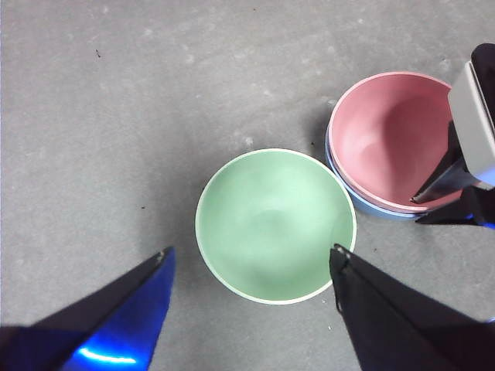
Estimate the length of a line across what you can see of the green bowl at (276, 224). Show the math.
True span ≈ 14.9 cm
Opposite edges: (232, 290), (316, 160)
Span in pixels = sqrt((316 - 232)^2 + (290 - 160)^2) = 155 px
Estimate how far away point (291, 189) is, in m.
0.39
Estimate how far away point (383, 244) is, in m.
0.39
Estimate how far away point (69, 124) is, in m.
0.46
